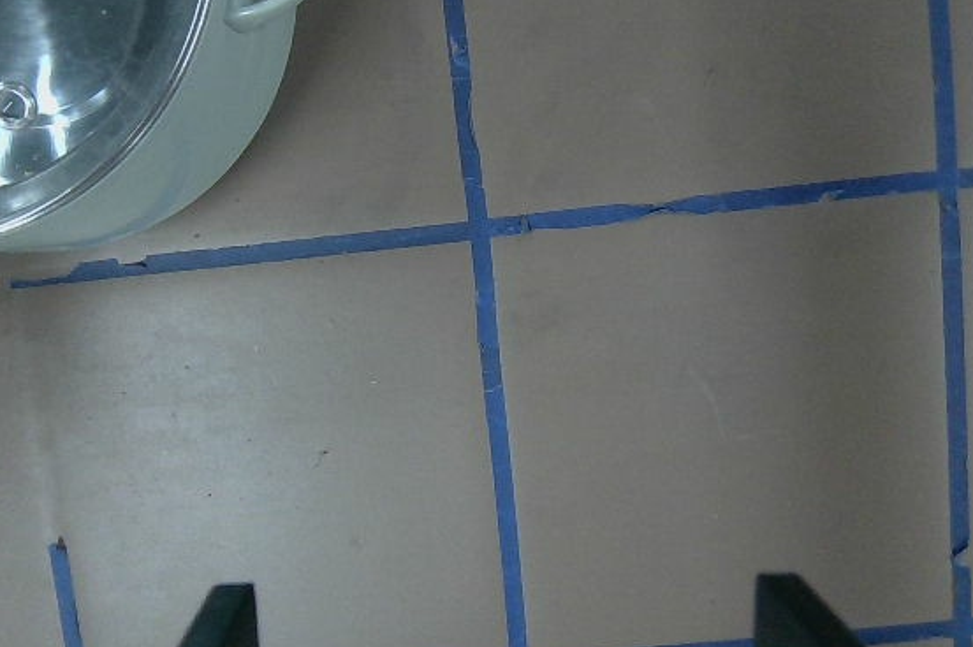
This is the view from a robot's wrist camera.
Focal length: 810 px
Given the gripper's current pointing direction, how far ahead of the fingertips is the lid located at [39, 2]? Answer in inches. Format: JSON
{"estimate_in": 8}

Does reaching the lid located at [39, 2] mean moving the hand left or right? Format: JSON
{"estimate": "left"}

